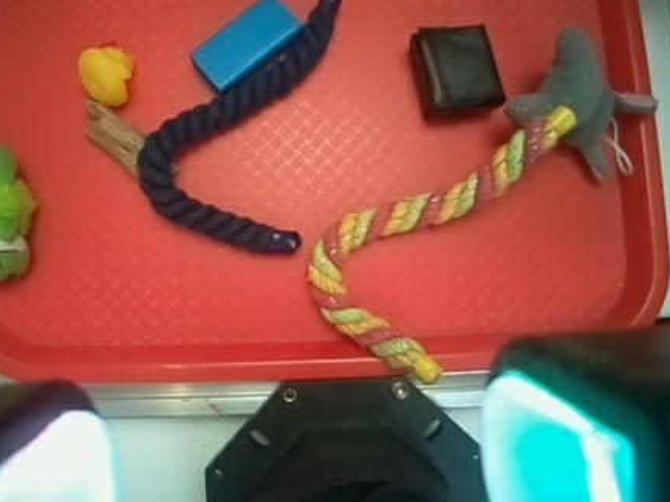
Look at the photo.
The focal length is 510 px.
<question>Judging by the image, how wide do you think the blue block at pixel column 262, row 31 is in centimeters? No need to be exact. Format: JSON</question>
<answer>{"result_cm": 3}</answer>
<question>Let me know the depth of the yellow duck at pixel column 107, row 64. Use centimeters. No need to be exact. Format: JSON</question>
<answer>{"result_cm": 30}</answer>
